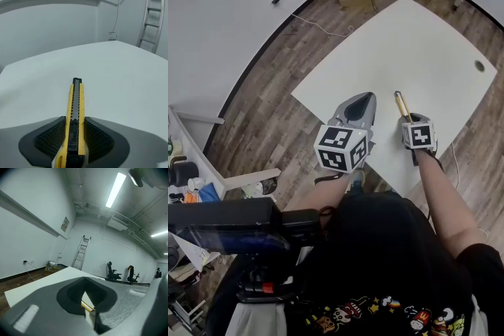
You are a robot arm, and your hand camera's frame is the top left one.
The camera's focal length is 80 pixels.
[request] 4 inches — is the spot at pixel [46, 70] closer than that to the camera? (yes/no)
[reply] no
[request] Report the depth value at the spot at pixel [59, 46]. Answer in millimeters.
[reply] approx. 1334 millimeters
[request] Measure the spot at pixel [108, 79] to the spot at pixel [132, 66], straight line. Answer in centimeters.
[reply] approx. 13.7 centimeters
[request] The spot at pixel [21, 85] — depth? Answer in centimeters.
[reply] approx. 18.1 centimeters
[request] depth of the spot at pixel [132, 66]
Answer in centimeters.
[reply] approx. 25.6 centimeters
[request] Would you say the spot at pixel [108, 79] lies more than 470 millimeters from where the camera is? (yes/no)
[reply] no
